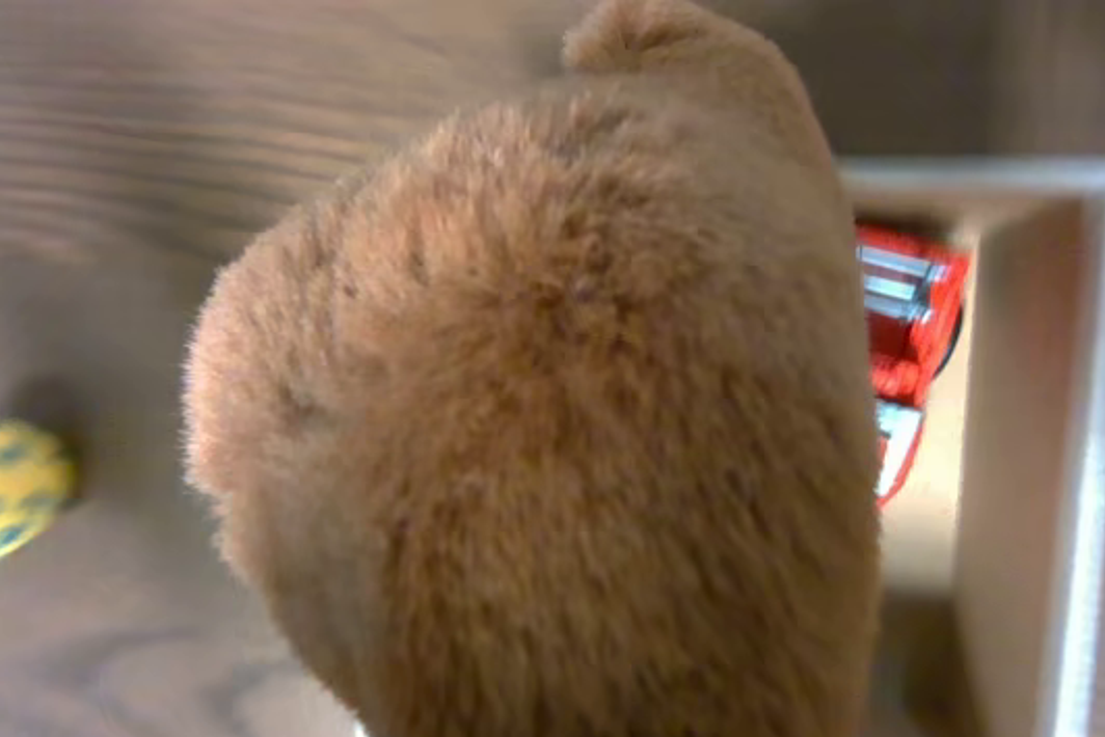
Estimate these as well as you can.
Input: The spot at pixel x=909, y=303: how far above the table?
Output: Roughly 6.8 cm.
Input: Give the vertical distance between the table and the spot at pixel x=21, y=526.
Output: Roughly 3.2 cm.
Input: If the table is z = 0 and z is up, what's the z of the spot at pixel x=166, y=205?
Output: Roughly 0.0 cm.
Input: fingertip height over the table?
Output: Roughly 18.0 cm.
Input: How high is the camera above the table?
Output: Roughly 27.0 cm.
